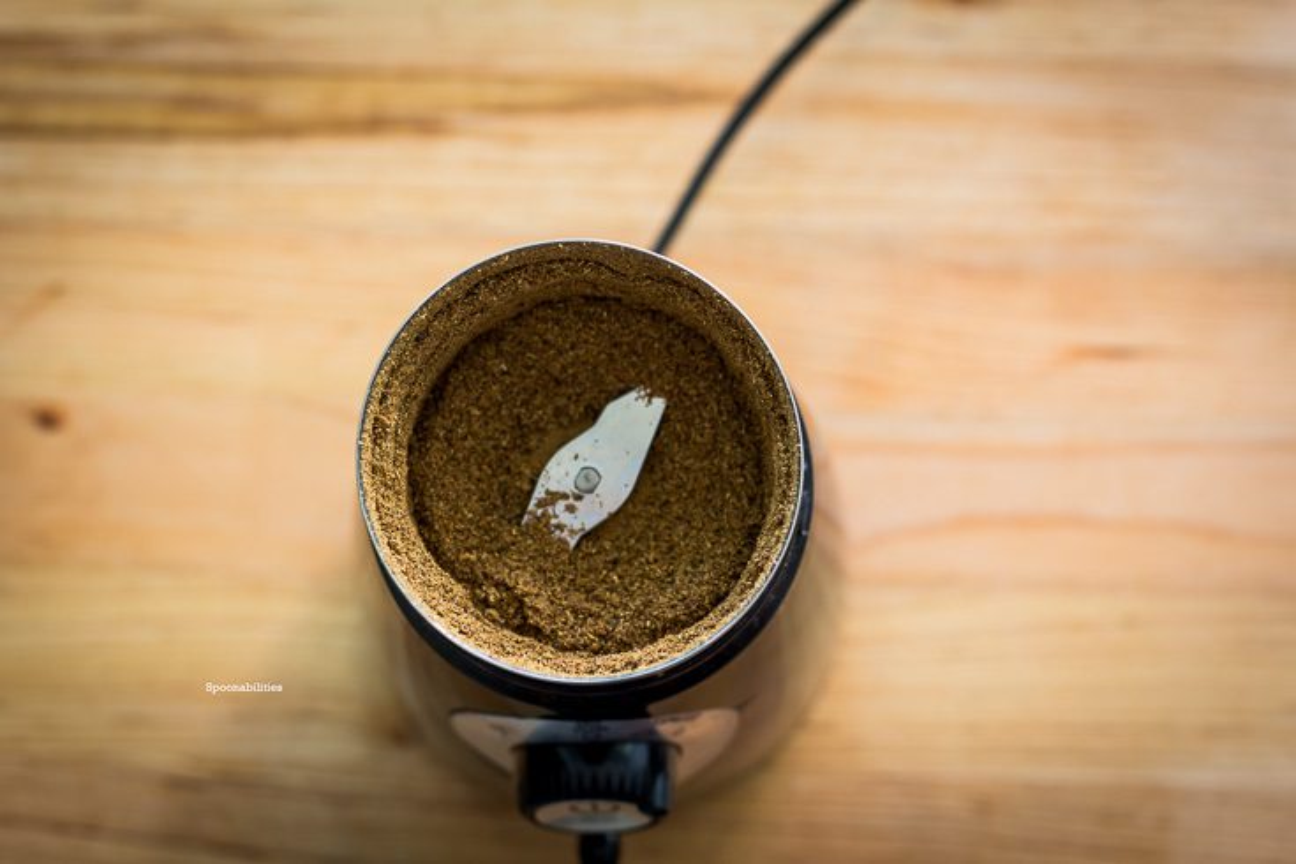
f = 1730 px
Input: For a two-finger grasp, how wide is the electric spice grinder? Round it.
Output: 8 centimetres or so.
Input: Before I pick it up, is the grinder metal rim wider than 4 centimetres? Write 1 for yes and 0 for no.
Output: 1
